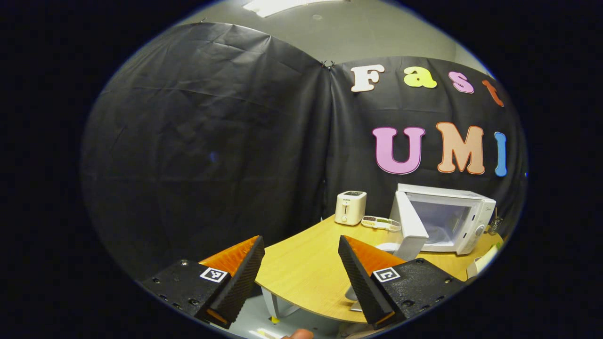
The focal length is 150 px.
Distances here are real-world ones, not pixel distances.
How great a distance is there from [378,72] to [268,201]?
3.802 ft

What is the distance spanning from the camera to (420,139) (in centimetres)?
58.8

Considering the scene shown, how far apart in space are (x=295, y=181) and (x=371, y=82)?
901 millimetres

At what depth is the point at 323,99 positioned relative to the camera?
3.004 ft

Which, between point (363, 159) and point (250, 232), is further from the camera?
point (363, 159)

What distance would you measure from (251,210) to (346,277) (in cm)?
44.0

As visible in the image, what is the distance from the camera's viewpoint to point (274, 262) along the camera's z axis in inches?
12.51

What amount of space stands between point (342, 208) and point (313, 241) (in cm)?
22.8

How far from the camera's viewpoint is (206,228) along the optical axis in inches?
16.60

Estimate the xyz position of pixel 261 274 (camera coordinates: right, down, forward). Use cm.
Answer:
(-9.1, 26.4, 26.0)

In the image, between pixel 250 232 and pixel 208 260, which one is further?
pixel 250 232

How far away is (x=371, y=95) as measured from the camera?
2.552ft

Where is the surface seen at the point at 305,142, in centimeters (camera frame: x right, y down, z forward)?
(2.1, -18.3, 79.1)

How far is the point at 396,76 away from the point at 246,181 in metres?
1.122

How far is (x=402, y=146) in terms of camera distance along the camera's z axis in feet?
2.213

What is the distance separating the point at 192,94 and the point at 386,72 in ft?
3.658

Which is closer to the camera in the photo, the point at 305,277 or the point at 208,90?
the point at 305,277

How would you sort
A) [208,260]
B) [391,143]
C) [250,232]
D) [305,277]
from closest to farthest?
[208,260], [305,277], [250,232], [391,143]

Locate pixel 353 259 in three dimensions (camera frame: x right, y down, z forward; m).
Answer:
(0.039, 0.074, 0.090)

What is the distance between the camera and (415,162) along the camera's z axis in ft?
2.045

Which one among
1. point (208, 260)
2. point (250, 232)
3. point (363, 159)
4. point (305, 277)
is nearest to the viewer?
point (208, 260)

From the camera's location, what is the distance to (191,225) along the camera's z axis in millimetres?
381

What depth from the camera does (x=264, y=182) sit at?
605 millimetres
